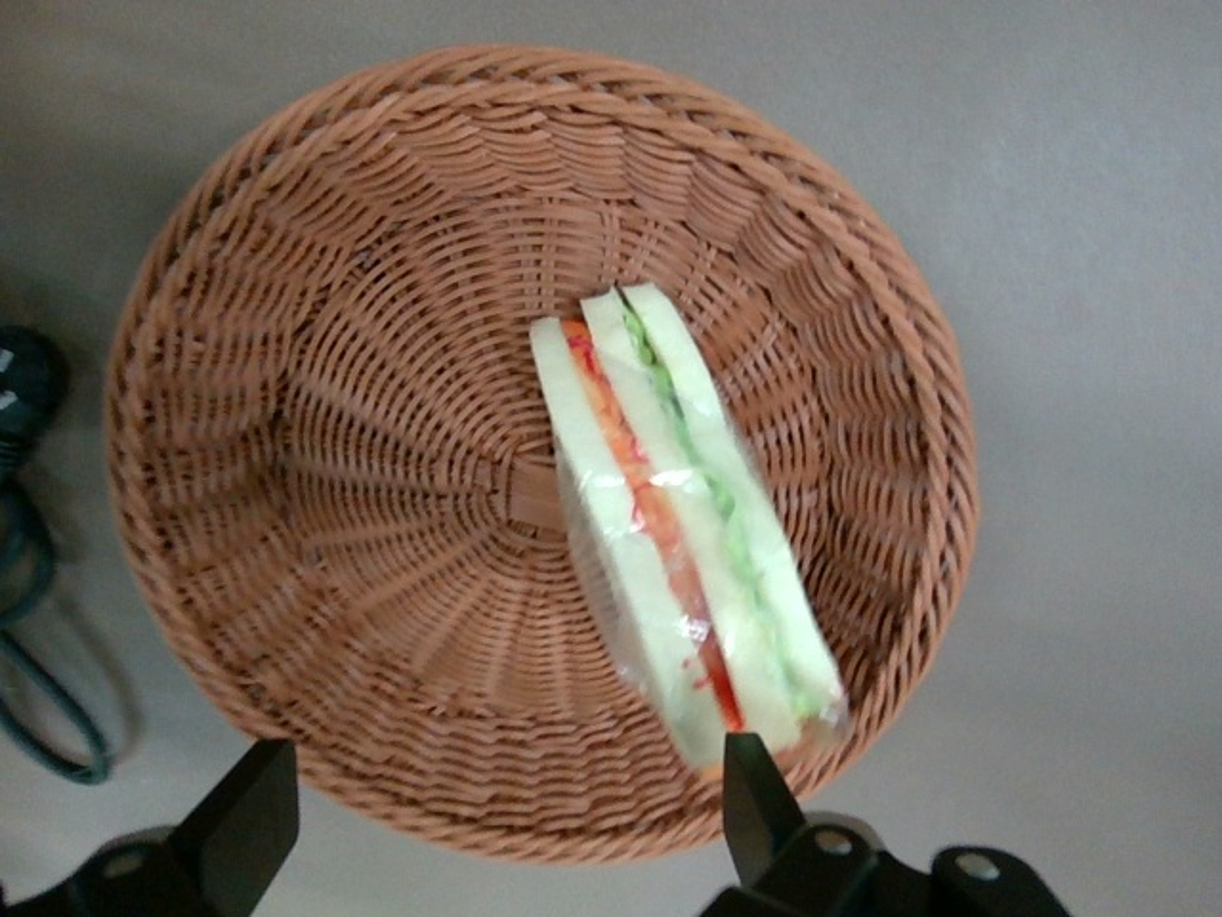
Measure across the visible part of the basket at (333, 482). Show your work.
Real size ~ 28.1 cm
Edges: (388, 824), (693, 82)
Apparent size = sqrt((693 - 388)**2 + (824 - 82)**2) = 802 px
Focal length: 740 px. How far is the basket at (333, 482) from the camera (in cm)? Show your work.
Depth = focal length * real size / apparent size = 740 * 28.1 / 802 = 25.9 cm
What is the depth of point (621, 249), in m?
0.26
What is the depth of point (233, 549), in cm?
27.8
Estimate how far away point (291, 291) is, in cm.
25.7
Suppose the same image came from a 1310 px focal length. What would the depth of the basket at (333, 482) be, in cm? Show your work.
Depth = focal length * real size / apparent size = 1310 * 28.1 / 802 = 45.9 cm
